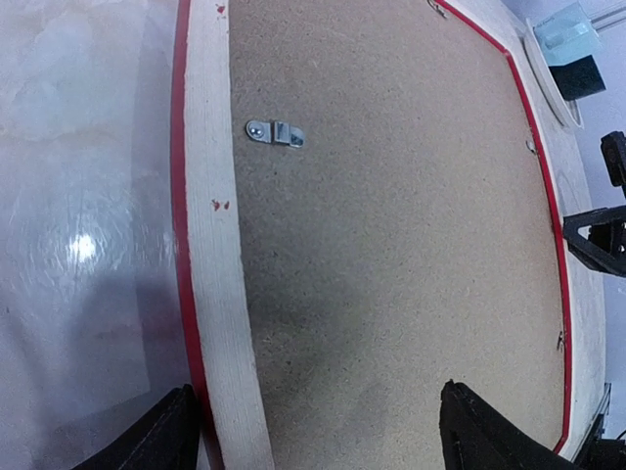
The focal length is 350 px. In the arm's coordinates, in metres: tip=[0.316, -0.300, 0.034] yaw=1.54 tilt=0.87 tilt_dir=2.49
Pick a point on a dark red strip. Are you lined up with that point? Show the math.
Dark red strip: at (563, 438)
Spot straight below the gripper: (282, 393)
Error right in the picture ≈ 0.333 m
Error up in the picture ≈ -0.136 m
Picture right, in the arm's axes = (cos(yaw), sin(yaw)) = (cos(1.54), sin(1.54)) = (0.031, 1.000)
Picture up, in the arm's axes = (-sin(yaw), cos(yaw)) = (-1.000, 0.031)
Move = error right × picture right + error up × picture up = 0.333 × (0.031, 1.000) + (-0.136) × (-1.000, 0.031) = (0.146, 0.329) m
Goal = tip + move = (0.316, -0.300) + (0.146, 0.329) = (0.462, 0.029) m
Length of the move = √(0.146² + 0.329²) = 0.360 m
Lined up (within 0.02 m)? 0.360 ≥ 0.02, so no
